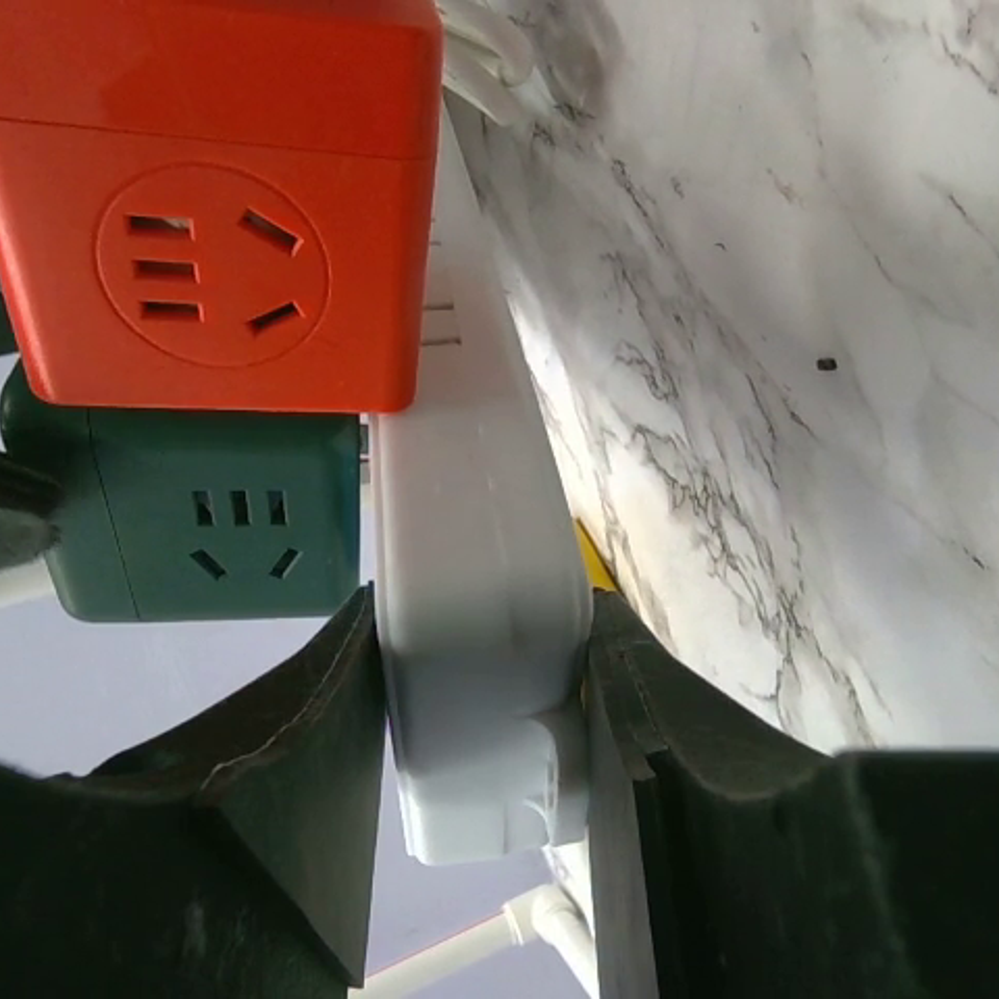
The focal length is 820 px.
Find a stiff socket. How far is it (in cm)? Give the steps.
Location: (469, 521)
Opposite edges: (373, 496), (559, 472)
Apparent size = sqrt((559 - 373)^2 + (496 - 472)^2) = 188 px
Real size ≈ 2.9 cm
Distance = focal length * real size / apparent size = 820 * 2.9 / 188 = 12.6 cm
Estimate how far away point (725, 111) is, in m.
0.180
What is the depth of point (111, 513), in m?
0.144
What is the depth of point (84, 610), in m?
0.155
